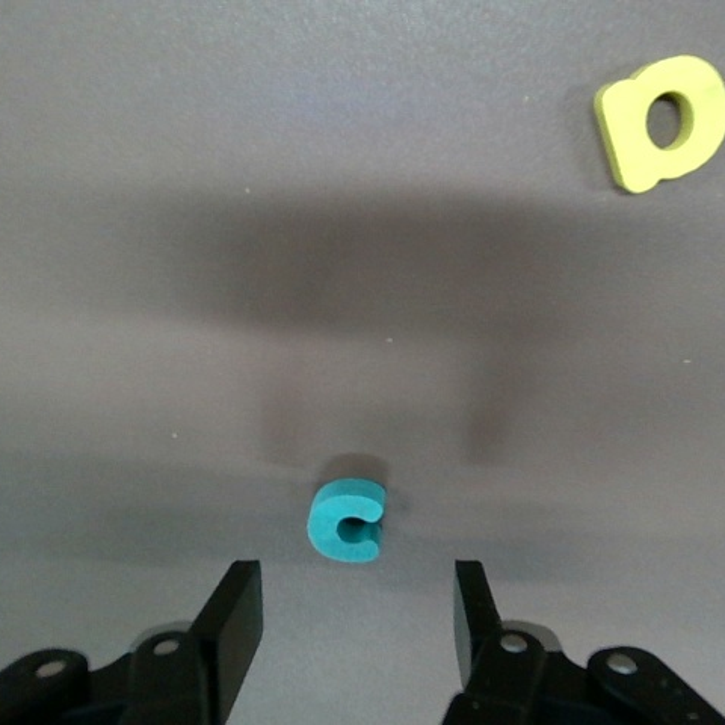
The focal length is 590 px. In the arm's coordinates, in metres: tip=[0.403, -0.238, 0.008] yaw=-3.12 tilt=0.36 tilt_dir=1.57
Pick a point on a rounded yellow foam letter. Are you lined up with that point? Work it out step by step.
Rounded yellow foam letter: pixel (687, 79)
Going straight down, the gripper lands at: (357, 569)
Offset right in the image ~ 0.075 m
Offset up in the image ~ 0.127 m
Image right, in the arm's axes = (cos(yaw), sin(yaw)) = (cos(-3.12), sin(-3.12)) = (-1.000, -0.022)
Image up, in the arm's axes = (-sin(yaw), cos(yaw)) = (0.022, -1.000)
Move = offset right * image right + offset up * image up = 0.075 * (-1.000, -0.022) + 0.127 * (0.022, -1.000) = (-0.072, -0.129) m
New position = tip + move = (0.403, -0.238) + (-0.072, -0.129) = (0.331, -0.367) m
Length of the move = sqrt((-0.072)**2 + (-0.129)**2) = 0.148 m
Lined up (within 0.02 m)? 0.148 >= 0.02, so no
